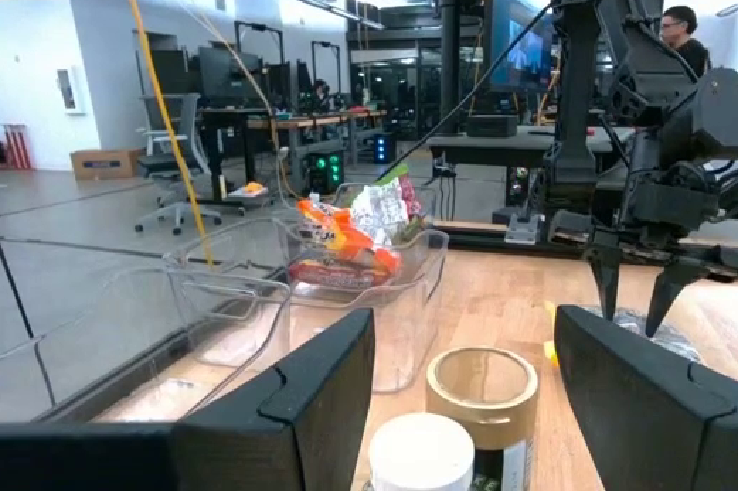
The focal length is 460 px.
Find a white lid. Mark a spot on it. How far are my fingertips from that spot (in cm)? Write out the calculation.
Where the fingertips would meet: pixel (461, 321), depth: about 11.0 cm
White lid: pixel (422, 447), depth: about 19.1 cm
Ahead = object depth - fingertip depth = 19.1 - 11.0 = 8.1 cm
Right of the fingertips: about -0.8 cm
Down from the fingertips: about 6.7 cm
Distance = sqrt(ahead^2 + right^2 + down^2) = sqrt(8.1^2 + (-0.8)^2 + 6.7^2) = 10.5 cm
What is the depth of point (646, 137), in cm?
44.4
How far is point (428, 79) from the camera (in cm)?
484.6
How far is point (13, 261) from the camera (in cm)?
317.5
